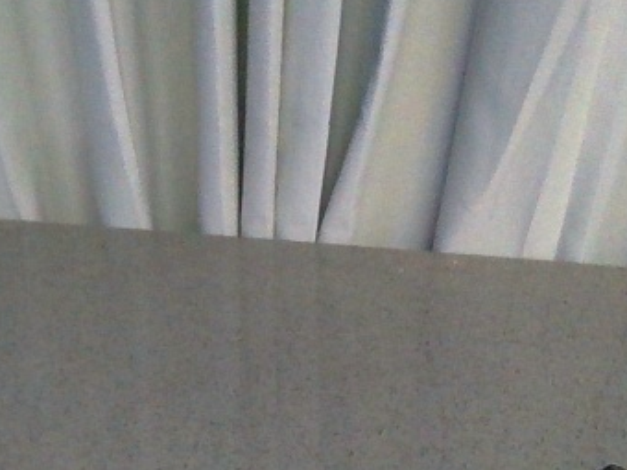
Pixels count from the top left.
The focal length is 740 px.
How far back from the lens is pixel <65, 279> in inches? A rough figure will do. Use a full sentence.
The depth of pixel <65, 279> is 24 in.
Say the depth of the white pleated curtain at <246, 34>. (in inches) A rough figure will do. Use a full sentence.
The camera is separated from the white pleated curtain at <246, 34> by 24 in.
Estimate depth: pixel <528, 323>. (in inches) A rough figure will do. Use a full sentence.
The distance from the camera to pixel <528, 323> is 23 in.
How far does the camera sit from pixel <412, 67> in inches? A rough figure will do. Use a full sentence.
The distance between the lens and pixel <412, 67> is 24 in.
In terms of depth, which comes first from the camera: pixel <255, 141> or pixel <277, 445>? Use a full sentence.
When pixel <255, 141> and pixel <277, 445> are compared by distance to the camera, the closer is pixel <277, 445>.
Next, the distance between pixel <325, 65> and the white pleated curtain at <246, 34>. (in inches) A rough figure will do. Use a full sentence.
The distance from pixel <325, 65> to the white pleated curtain at <246, 34> is 3 in.
What's the straight distance from pixel <528, 323> over to pixel <496, 161> in inches? A rough figure will do. Use a full sentence.
As the crow flies, pixel <528, 323> to pixel <496, 161> is 5 in.
depth from camera for pixel <325, 65>
(in inches) A rough figure will do. Use a full sentence.
Pixel <325, 65> is at a depth of 23 in.
